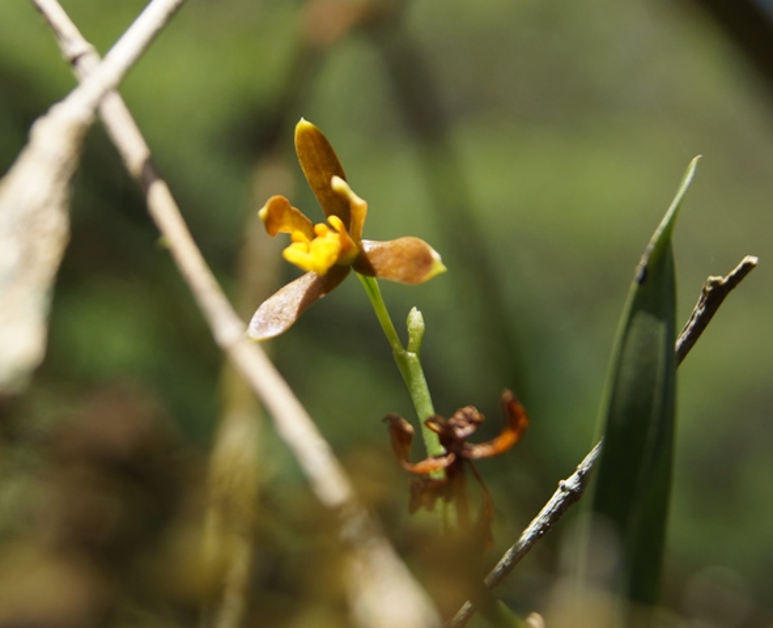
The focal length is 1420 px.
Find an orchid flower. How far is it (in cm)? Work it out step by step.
Position in the image: (331, 240)
Edges: (284, 331), (326, 138)
Size in pixels = √((326 - 284)² + (331 - 138)²) = 198 px
True size ≈ 2.5 cm
Depth = focal length · true size / size in pixels = 1420 · 2.5 / 198 = 17.9 cm
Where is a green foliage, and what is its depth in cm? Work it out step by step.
Position in the image: (640, 421)
Edges: (628, 594), (695, 162)
Size in pixels = √((695 - 628)² + (594 - 162)²) = 437 px
True size ≈ 4.9 cm
Depth = focal length · true size / size in pixels = 1420 · 4.9 / 437 = 15.9 cm
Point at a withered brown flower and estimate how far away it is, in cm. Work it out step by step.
Position in the image: (457, 458)
Edges: (408, 506), (517, 401)
Size in pixels = √((517 - 408)² + (506 - 401)²) = 151 px
True size ≈ 1.9 cm
Depth = focal length · true size / size in pixels = 1420 · 1.9 / 151 = 17.9 cm
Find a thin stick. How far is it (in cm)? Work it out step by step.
Position in the image: (710, 304)
Edges: (676, 360), (748, 255)
Size in pixels = √((748 - 676)² + (360 - 255)²) = 127 px
True size ≈ 1.5 cm
Depth = focal length · true size / size in pixels = 1420 · 1.5 / 127 = 16.8 cm
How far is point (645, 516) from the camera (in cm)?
16.1
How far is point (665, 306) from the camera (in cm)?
16.1
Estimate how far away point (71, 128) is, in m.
0.171
